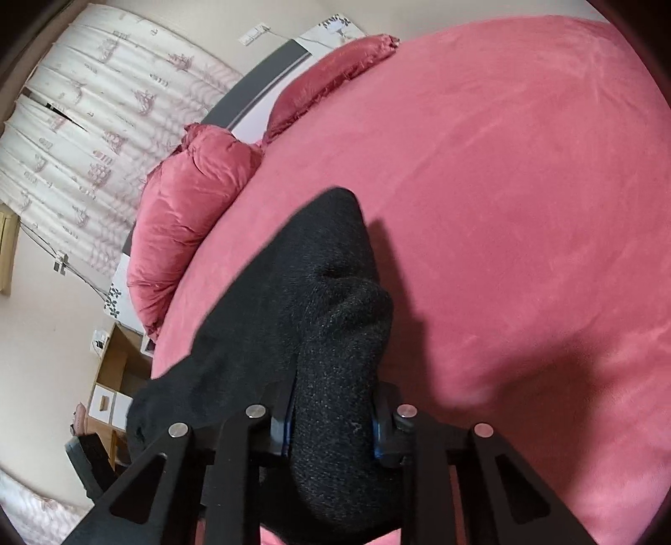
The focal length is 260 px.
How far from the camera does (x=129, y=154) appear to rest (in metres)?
1.09

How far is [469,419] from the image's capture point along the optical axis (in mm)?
110

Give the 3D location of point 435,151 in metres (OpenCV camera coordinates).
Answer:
(0.108, -0.140, 0.218)

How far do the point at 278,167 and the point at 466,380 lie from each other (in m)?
0.66

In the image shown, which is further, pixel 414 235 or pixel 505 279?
pixel 414 235

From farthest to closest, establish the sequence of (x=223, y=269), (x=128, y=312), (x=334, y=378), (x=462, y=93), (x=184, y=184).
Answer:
(x=128, y=312) > (x=184, y=184) > (x=223, y=269) > (x=462, y=93) > (x=334, y=378)

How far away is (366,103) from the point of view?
0.43 m

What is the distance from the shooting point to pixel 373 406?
85mm

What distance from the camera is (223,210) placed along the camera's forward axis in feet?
2.77

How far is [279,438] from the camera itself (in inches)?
2.78

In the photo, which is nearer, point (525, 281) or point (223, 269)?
point (525, 281)

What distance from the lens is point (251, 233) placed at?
19.38 inches

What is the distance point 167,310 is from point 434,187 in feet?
3.51

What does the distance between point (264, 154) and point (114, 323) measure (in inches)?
69.05

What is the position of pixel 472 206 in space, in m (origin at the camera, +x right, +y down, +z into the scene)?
(0.108, -0.064, 0.167)

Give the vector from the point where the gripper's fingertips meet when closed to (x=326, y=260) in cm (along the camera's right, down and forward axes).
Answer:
(-0.3, -5.4, 2.8)

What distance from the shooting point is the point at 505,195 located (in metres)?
0.15

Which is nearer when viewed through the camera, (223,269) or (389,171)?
(389,171)

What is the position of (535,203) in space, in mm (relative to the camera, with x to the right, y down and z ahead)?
(144, -60, 128)

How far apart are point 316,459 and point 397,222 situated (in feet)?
0.65

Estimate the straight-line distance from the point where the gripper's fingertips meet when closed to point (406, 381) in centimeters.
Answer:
5.4

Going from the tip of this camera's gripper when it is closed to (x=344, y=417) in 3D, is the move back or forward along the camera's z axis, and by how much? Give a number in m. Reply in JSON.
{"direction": "back", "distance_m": 0.051}

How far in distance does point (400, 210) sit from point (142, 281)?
1.01 meters

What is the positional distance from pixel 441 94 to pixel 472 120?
0.12 meters

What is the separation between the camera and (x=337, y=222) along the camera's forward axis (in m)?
0.18

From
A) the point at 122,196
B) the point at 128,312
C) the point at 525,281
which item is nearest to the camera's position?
the point at 525,281

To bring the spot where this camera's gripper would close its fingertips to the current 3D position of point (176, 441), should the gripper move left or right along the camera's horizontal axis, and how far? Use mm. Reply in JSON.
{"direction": "left", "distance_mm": 49}
